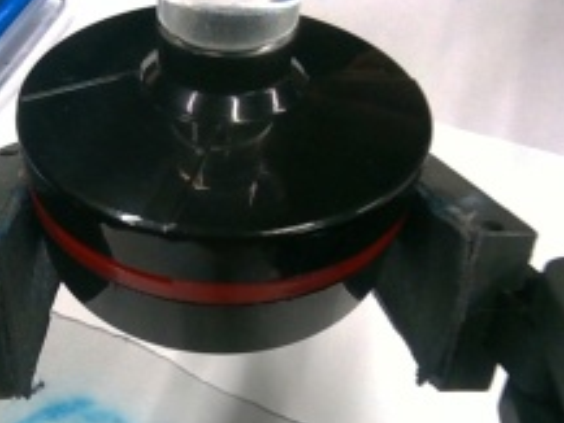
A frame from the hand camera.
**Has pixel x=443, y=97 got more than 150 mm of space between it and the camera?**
Yep

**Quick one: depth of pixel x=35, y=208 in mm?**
Approximately 81 mm

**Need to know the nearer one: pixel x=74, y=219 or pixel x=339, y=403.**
Pixel x=74, y=219

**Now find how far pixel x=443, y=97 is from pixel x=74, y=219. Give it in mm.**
Approximately 155 mm

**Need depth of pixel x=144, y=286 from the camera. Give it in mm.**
Approximately 72 mm

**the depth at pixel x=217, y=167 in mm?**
Approximately 73 mm

